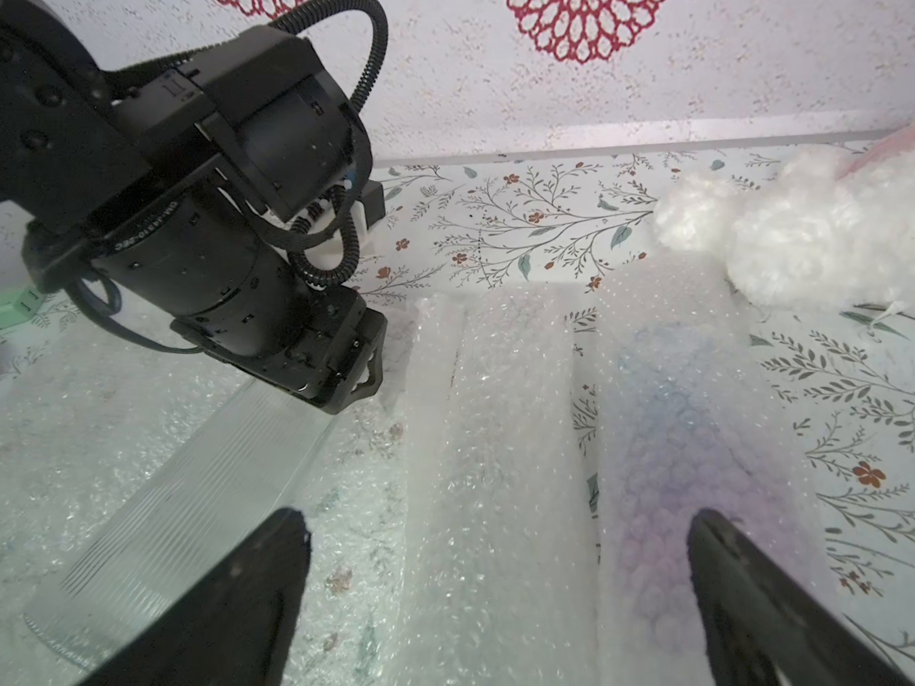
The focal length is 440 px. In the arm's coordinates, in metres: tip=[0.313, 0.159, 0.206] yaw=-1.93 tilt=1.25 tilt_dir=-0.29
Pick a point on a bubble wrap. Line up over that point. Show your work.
Bubble wrap: pixel (699, 447)
Going straight down, the gripper lands at: (564, 640)
Error right in the picture ~ 0.069 m
Error up in the picture ~ 0.061 m
Picture right, in the arm's axes = (cos(yaw), sin(yaw)) = (cos(-1.93), sin(-1.93)) = (-0.352, -0.936)
Picture up, in the arm's axes = (-sin(yaw), cos(yaw)) = (0.936, -0.352)
Move = error right * picture right + error up * picture up = 0.069 * (-0.352, -0.936) + 0.061 * (0.936, -0.352) = (0.033, -0.086) m
Target = tip + move = (0.313, 0.159) + (0.033, -0.086) = (0.346, 0.073) m
Length of the move = sqrt(0.033**2 + (-0.086)**2) = 0.092 m
Lined up before the move (within 0.02 m)? 0.092 >= 0.02, so no
